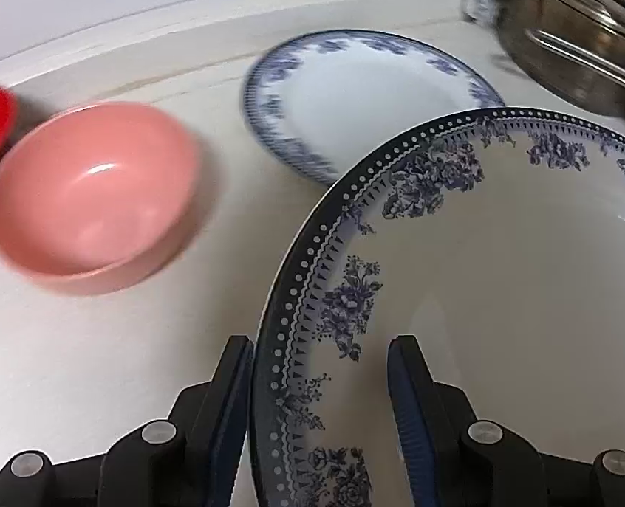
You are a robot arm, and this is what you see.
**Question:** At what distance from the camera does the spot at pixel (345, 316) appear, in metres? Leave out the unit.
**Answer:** 0.123

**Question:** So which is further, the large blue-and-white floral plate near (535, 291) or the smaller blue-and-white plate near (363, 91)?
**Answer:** smaller blue-and-white plate

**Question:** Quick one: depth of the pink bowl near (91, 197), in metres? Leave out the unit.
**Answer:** 0.259

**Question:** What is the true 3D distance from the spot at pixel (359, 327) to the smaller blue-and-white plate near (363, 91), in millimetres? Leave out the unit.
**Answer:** 284

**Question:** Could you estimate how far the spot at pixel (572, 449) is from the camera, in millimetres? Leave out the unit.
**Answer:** 128

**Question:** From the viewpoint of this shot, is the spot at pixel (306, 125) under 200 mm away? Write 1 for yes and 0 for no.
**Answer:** 0

